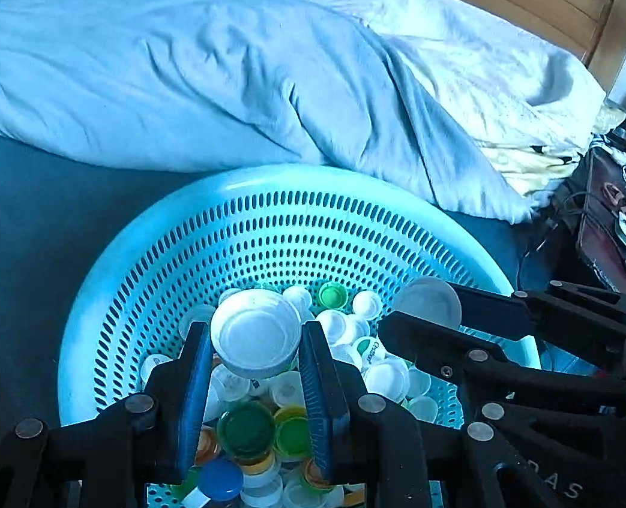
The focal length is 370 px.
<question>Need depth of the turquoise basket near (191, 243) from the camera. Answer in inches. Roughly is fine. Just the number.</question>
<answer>12</answer>
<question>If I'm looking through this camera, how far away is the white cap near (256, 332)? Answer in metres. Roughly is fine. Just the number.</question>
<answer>0.12</answer>
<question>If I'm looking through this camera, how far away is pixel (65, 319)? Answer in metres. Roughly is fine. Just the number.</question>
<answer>0.30</answer>
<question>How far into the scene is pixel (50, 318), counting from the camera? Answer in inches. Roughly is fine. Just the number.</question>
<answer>12</answer>
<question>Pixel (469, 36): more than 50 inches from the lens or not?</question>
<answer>no</answer>
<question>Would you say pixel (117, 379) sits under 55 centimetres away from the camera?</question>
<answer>yes</answer>
